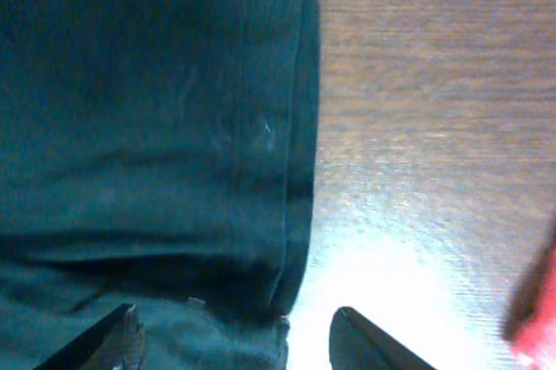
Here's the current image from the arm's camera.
What's the distance between the gripper's fingertips and the red garment at <547, 346>?
Answer:
15.2 centimetres
From the wrist camera view, how far is the black garment at <103, 120> from the fingertips?
Answer:
10.4 centimetres
